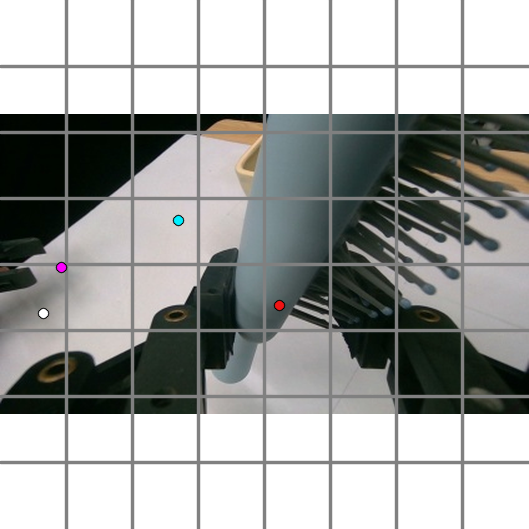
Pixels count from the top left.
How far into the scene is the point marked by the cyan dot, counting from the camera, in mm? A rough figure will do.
407 mm
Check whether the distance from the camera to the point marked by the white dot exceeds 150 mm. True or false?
true
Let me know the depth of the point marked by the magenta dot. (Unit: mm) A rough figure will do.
413 mm
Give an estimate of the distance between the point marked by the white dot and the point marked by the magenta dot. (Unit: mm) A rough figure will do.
80 mm
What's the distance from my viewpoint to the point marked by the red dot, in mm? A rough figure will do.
75 mm
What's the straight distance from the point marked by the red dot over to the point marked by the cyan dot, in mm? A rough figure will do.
366 mm
